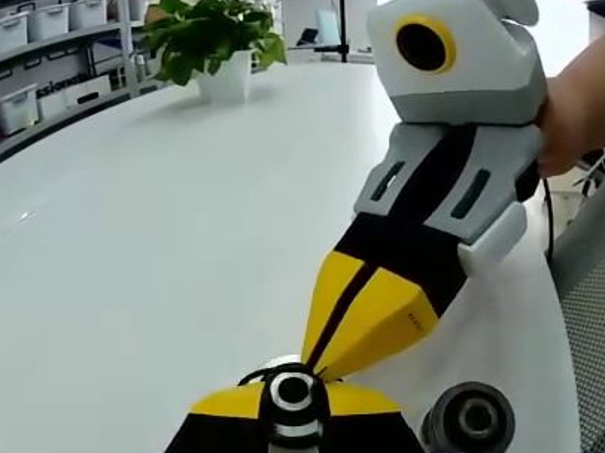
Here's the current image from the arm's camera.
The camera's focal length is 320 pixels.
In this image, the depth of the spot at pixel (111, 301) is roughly nineteen centimetres.
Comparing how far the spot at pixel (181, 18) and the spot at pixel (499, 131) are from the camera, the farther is the spot at pixel (181, 18).
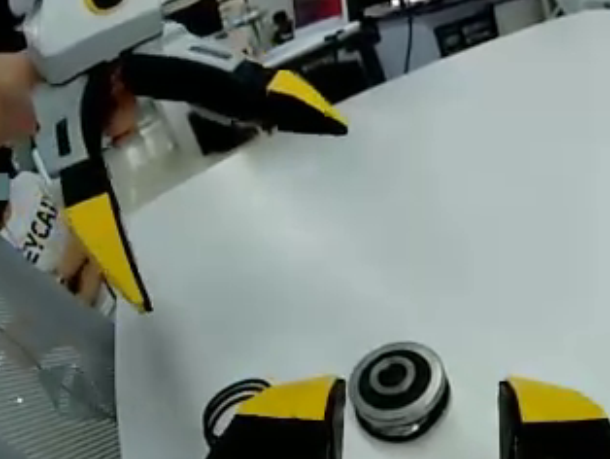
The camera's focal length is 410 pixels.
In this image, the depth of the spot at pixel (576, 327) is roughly sixteen centimetres.
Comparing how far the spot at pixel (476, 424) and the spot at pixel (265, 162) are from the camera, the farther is the spot at pixel (265, 162).
